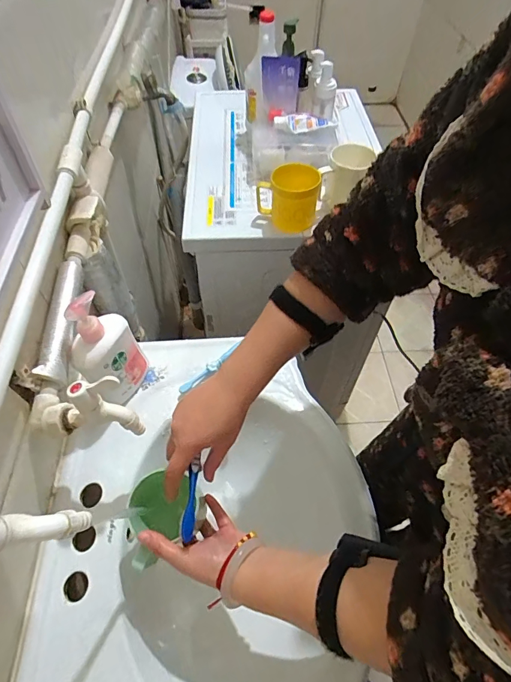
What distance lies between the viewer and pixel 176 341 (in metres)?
0.68

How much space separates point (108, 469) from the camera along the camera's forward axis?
56.9 cm

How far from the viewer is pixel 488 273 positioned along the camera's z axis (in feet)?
0.73

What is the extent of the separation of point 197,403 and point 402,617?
0.914 ft

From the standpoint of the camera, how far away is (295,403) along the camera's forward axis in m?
0.62

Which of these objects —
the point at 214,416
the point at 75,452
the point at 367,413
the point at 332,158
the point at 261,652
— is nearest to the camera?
the point at 214,416

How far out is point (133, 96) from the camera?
2.914ft

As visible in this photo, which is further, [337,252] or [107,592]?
[107,592]

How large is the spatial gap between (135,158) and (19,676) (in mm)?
1169

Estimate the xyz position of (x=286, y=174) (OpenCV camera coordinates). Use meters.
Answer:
(0.055, -0.297, 0.709)

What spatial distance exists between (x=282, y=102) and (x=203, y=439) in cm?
72.5

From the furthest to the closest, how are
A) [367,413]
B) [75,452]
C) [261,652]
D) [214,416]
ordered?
1. [367,413]
2. [75,452]
3. [261,652]
4. [214,416]

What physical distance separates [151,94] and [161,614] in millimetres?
1017

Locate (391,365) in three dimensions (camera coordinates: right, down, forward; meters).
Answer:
(0.543, 0.099, 1.586)

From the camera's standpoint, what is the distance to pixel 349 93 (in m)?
1.05

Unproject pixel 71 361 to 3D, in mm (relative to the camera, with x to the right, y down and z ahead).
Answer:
(-247, 28, 532)

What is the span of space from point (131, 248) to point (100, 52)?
2.183ft

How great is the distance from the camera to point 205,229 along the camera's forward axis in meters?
0.75

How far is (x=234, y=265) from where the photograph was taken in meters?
0.77

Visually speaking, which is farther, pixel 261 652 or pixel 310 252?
pixel 261 652

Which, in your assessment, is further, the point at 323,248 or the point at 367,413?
the point at 367,413

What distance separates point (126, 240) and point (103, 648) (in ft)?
3.97

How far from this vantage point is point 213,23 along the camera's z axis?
1965mm
